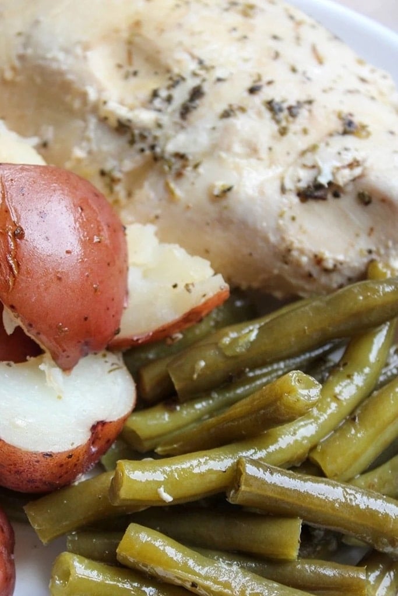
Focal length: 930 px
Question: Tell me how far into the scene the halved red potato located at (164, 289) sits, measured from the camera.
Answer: 213 mm

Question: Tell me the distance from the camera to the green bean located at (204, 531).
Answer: 197 mm

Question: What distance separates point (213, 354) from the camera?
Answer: 211 mm

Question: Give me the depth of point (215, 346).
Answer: 212 mm

